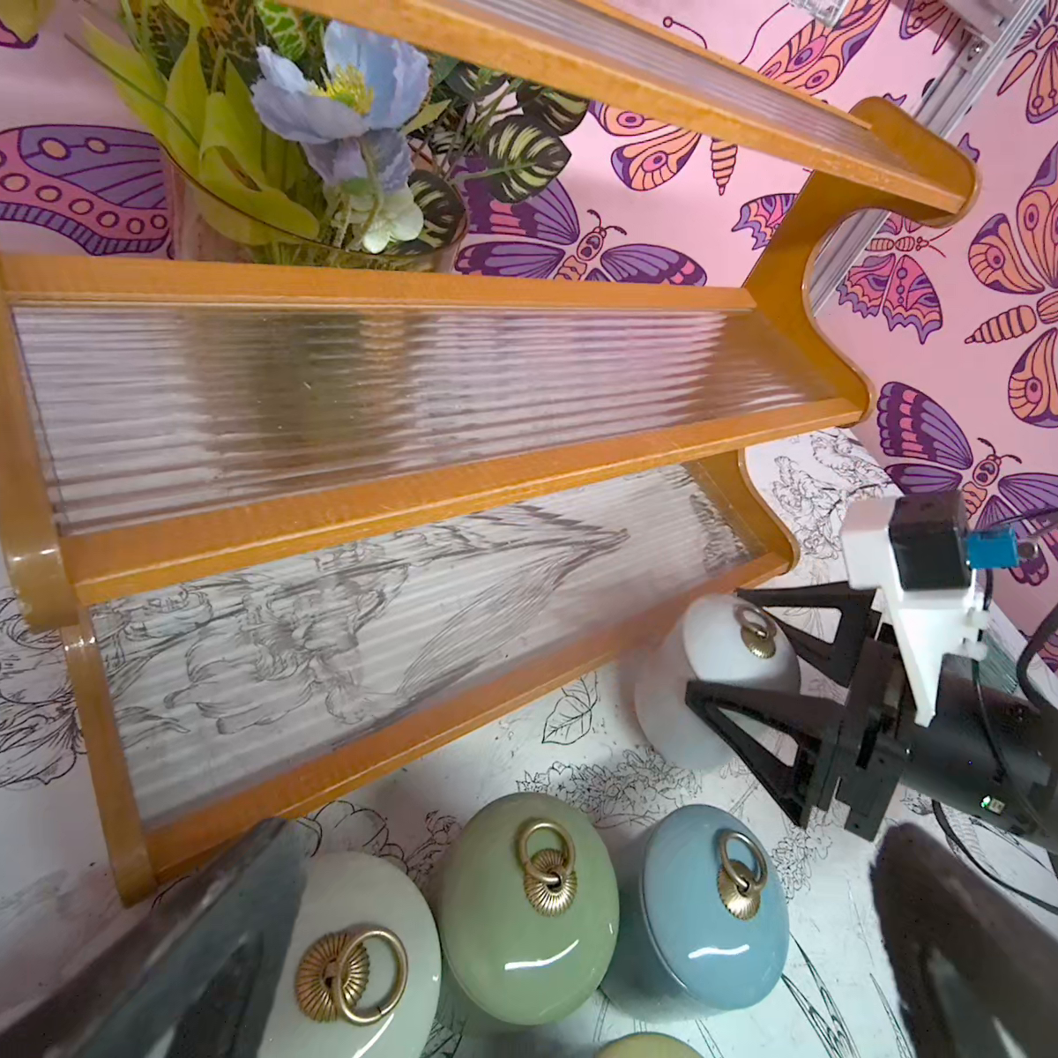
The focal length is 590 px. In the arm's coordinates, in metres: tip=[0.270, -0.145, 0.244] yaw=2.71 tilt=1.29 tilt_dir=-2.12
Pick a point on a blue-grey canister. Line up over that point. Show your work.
Blue-grey canister: pixel (704, 920)
Going straight down, the gripper lands at: (412, 1006)
Gap right in the image ~ 0.115 m
Gap up in the image ~ 0.033 m
Image right, in the arm's axes = (cos(yaw), sin(yaw)) = (cos(2.71), sin(2.71)) = (-0.908, 0.418)
Image up, in the arm's axes = (-sin(yaw), cos(yaw)) = (-0.418, -0.908)
Move = gap right * image right + gap up * image up = 0.115 * (-0.908, 0.418) + 0.033 * (-0.418, -0.908) = (-0.118, 0.018) m
New position = tip + move = (0.270, -0.145) + (-0.118, 0.018) = (0.152, -0.127) m
Length of the move = sqrt((-0.118)**2 + 0.018**2) = 0.119 m
Lined up to begin with (within 0.02 m)? 0.119 >= 0.02, so no
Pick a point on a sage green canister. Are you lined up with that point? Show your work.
Sage green canister: pixel (528, 894)
Going straight down, the gripper lands at: (412, 1006)
Gap right in the image ~ 0.036 m
Gap up in the image ~ 0.033 m
Image right, in the arm's axes = (cos(yaw), sin(yaw)) = (cos(2.71), sin(2.71)) = (-0.908, 0.418)
Image up, in the arm's axes = (-sin(yaw), cos(yaw)) = (-0.418, -0.908)
Move = gap right * image right + gap up * image up = 0.036 * (-0.908, 0.418) + 0.033 * (-0.418, -0.908) = (-0.046, -0.015) m
New position = tip + move = (0.270, -0.145) + (-0.046, -0.015) = (0.224, -0.160) m
Length of the move = sqrt((-0.046)**2 + (-0.015)**2) = 0.048 m
Lined up (within 0.02 m)? 0.048 >= 0.02, so no
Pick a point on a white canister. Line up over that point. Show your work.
White canister: pixel (728, 644)
Going straight down, the gripper lands at: (412, 1006)
Gap right in the image ~ 0.134 m
Gap up in the image ~ 0.153 m
Image right, in the arm's axes = (cos(yaw), sin(yaw)) = (cos(2.71), sin(2.71)) = (-0.908, 0.418)
Image up, in the arm's axes = (-sin(yaw), cos(yaw)) = (-0.418, -0.908)
Move = gap right * image right + gap up * image up = 0.134 * (-0.908, 0.418) + 0.153 * (-0.418, -0.908) = (-0.186, -0.083) m
New position = tip + move = (0.270, -0.145) + (-0.186, -0.083) = (0.084, -0.228) m
Length of the move = sqrt((-0.186)**2 + (-0.083)**2) = 0.204 m
Lined up to begin with (within 0.02 m)? 0.204 >= 0.02, so no
